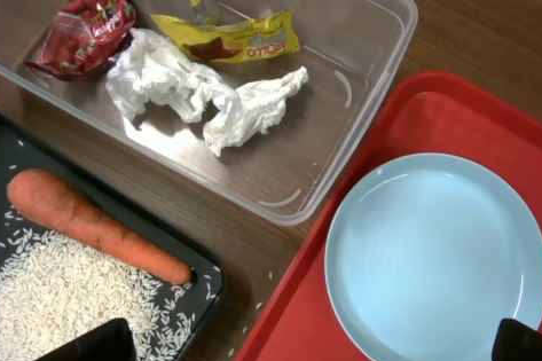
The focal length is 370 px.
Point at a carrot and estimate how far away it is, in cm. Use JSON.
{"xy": [47, 201], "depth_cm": 27.6}
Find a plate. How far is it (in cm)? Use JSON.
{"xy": [437, 263], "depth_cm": 31.7}
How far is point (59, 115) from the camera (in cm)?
32.5
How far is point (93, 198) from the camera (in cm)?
30.8
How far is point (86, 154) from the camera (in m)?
0.32
